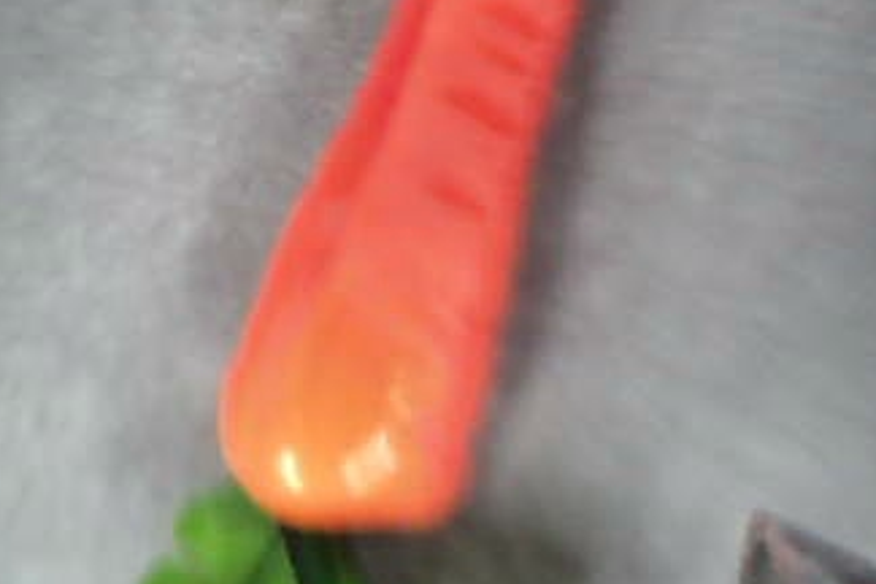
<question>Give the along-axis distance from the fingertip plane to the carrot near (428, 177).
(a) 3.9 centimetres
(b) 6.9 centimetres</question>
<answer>b</answer>
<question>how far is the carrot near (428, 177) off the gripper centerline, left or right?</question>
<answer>right: 1.6 centimetres</answer>
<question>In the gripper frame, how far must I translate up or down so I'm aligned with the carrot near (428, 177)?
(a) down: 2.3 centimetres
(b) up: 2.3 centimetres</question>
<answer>b</answer>
